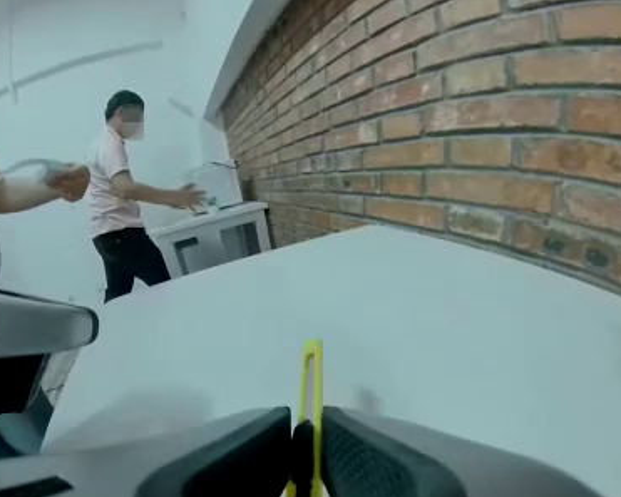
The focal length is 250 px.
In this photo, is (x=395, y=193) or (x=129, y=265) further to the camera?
(x=129, y=265)

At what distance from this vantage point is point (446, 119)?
390 millimetres

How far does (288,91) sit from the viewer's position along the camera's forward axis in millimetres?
847

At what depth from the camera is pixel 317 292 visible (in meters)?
0.322

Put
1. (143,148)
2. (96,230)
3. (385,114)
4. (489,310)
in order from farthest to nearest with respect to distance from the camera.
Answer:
1. (143,148)
2. (96,230)
3. (385,114)
4. (489,310)

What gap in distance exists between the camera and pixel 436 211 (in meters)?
0.458

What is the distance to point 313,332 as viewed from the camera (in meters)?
0.239

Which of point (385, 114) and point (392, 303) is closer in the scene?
point (392, 303)

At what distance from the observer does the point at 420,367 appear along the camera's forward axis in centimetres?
17.2

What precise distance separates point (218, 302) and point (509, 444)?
0.341 metres

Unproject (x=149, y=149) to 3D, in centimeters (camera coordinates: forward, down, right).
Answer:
(175.8, -80.2, -123.9)

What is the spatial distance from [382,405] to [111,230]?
1.407 metres

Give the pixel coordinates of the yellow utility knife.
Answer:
[310, 375]

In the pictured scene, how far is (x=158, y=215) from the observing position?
184.1cm

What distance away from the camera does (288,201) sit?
1.086 m

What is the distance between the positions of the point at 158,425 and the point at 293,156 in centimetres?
93.3

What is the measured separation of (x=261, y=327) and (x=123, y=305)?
0.922ft

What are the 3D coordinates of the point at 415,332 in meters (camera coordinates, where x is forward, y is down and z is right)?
(0.215, 0.076, 0.099)
